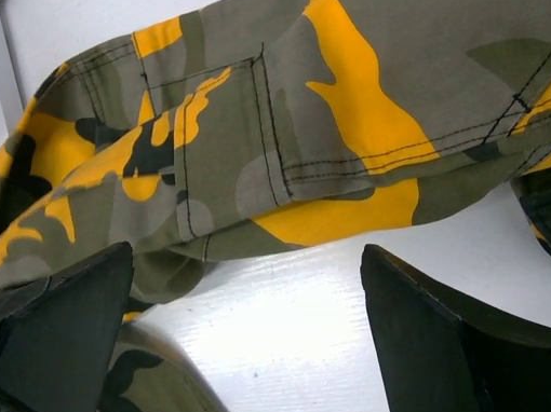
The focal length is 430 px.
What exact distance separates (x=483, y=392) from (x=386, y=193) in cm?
14.0

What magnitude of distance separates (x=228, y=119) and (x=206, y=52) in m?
0.096

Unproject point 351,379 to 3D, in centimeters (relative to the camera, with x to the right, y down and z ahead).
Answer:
(5.0, 11.5, 28.3)

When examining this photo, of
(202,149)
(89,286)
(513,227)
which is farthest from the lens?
(513,227)

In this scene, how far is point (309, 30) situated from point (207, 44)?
0.362ft

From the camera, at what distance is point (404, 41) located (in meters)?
0.179

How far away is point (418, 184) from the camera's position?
19.7 centimetres

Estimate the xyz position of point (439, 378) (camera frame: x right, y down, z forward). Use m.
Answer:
(0.032, 0.034, 0.084)

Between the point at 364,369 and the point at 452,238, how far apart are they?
0.102m

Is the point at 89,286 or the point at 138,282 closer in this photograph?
the point at 89,286

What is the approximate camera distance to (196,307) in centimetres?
31.6

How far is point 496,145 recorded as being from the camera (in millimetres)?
173

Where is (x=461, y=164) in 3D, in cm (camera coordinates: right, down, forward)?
(7.9, -1.8, 18.3)

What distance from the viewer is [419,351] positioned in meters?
0.095

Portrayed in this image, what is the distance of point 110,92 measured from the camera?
305 mm

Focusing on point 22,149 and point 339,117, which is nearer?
point 339,117

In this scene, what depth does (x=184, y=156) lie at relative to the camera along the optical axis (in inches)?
8.71

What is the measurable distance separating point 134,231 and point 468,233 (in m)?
0.193

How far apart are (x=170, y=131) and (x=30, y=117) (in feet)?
0.470

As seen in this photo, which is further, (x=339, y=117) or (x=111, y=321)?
(x=339, y=117)

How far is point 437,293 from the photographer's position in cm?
9.7

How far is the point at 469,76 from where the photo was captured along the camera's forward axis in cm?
17.2

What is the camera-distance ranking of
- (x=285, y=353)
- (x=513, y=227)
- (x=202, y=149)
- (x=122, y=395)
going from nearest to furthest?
(x=202, y=149)
(x=513, y=227)
(x=285, y=353)
(x=122, y=395)
